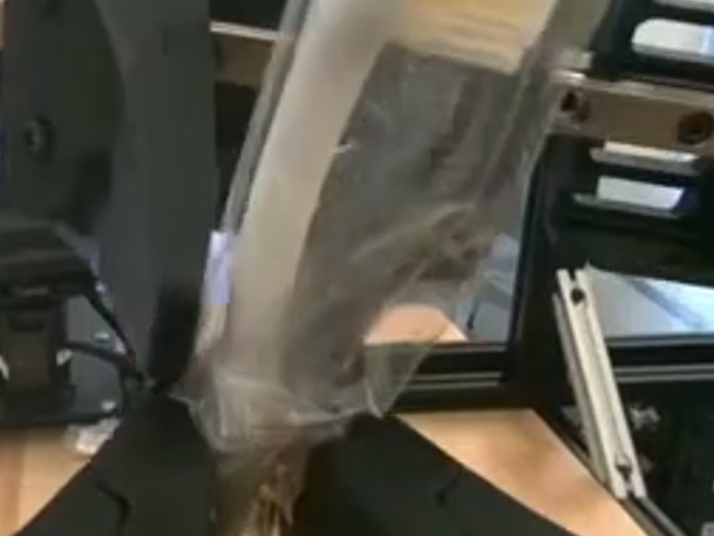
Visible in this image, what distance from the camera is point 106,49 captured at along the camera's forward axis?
0.397 feet

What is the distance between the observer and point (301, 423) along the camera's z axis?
85 millimetres

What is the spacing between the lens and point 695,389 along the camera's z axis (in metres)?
0.746

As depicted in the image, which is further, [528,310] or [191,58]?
[528,310]

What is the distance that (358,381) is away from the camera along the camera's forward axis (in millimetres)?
89

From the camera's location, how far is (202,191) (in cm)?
10.3

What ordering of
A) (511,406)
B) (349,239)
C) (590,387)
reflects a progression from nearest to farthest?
(349,239) < (590,387) < (511,406)

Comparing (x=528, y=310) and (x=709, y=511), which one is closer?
(x=528, y=310)

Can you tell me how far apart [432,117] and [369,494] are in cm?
3.2

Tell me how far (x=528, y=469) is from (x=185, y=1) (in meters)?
0.560

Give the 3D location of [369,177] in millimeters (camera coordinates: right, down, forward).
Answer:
(1, -8, 82)

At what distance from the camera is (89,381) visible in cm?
62.4

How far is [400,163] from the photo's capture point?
0.082 metres

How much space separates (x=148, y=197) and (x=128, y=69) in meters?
0.020

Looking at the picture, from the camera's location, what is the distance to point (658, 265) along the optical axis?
0.183 meters

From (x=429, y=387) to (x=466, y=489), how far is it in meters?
0.628

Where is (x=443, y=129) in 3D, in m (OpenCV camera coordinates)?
(0.007, -0.012, 0.082)

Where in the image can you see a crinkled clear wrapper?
(457,52)
